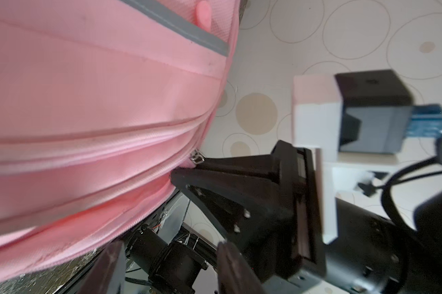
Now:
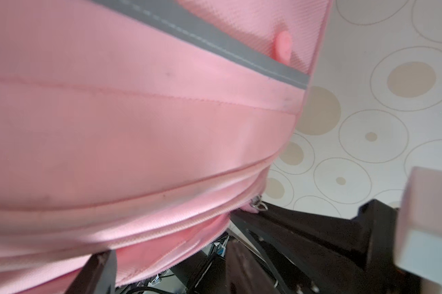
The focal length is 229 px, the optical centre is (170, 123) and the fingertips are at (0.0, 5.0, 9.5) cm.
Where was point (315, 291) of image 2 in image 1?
[247, 217]
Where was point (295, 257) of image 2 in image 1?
[228, 190]
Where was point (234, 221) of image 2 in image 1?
[174, 180]
